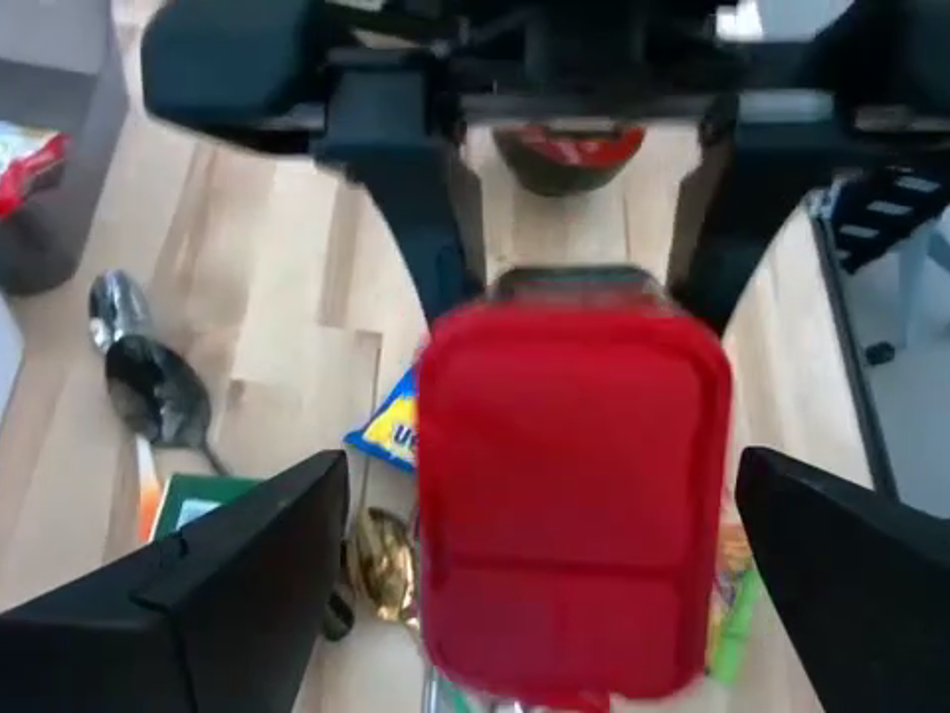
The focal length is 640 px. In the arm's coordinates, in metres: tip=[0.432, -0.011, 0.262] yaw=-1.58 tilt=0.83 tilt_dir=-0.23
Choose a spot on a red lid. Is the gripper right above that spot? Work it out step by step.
Red lid: at (572, 494)
Where the gripper would land: (547, 475)
Gap right in the image ≈ 0.001 m
Gap up in the image ≈ -0.006 m
Image right, in the arm's axes = (cos(yaw), sin(yaw)) = (cos(-1.58), sin(-1.58)) = (-0.009, -1.000)
Image up, in the arm's axes = (-sin(yaw), cos(yaw)) = (1.000, -0.009)
Move = gap right × image right + gap up × image up = 0.001 × (-0.009, -1.000) + (-0.006) × (1.000, -0.009) = (-0.006, -0.001) m
Goal = tip + move = (0.432, -0.011) + (-0.006, -0.001) = (0.426, -0.012) m
Distance to move = √((-0.006)² + (-0.001)²) = 0.006 m
Lined up (within 0.02 m)? 0.006 < 0.02, so yes
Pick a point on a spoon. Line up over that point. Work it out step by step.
Spoon: at (147, 377)
Where the gripper would land: (547, 475)
Gap right in the image ≈ -0.142 m
Gap up in the image ≈ 0.114 m
Image right, in the arm's axes = (cos(yaw), sin(yaw)) = (cos(-1.58), sin(-1.58)) = (-0.009, -1.000)
Image up, in the arm's axes = (-sin(yaw), cos(yaw)) = (1.000, -0.009)
Move = gap right × image right + gap up × image up = -0.142 × (-0.009, -1.000) + 0.114 × (1.000, -0.009) = (0.115, 0.141) m
Goal = tip + move = (0.432, -0.011) + (0.115, 0.141) = (0.547, 0.130) m
Distance to move = √(0.115² + 0.141²) = 0.182 m
Lined up before the move (within 0.02 m)? 0.182 ≥ 0.02, so no
